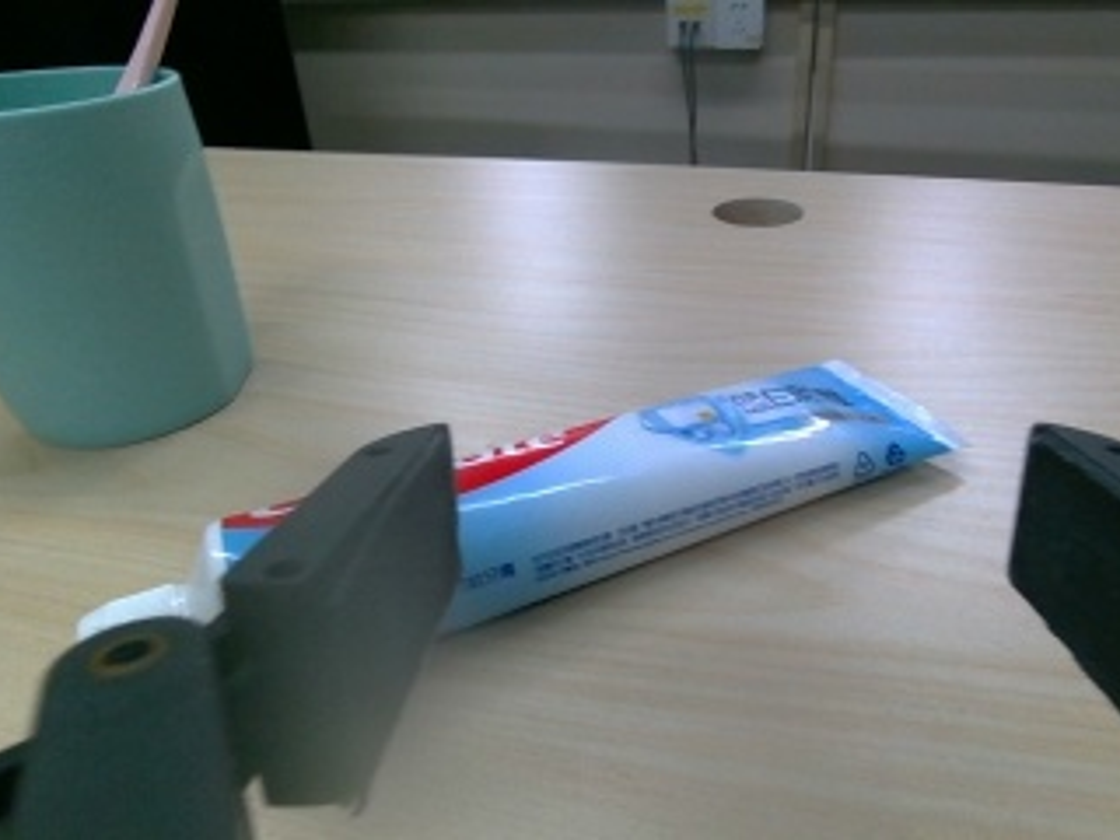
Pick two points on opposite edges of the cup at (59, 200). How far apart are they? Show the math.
True span ≈ 12.6 cm
Edge pixels: (29, 70), (117, 441)
Span in the image = √((117 - 29)² + (441 - 70)²) = 381 px
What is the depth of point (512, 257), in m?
0.37
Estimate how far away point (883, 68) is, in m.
1.32
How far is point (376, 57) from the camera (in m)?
1.47
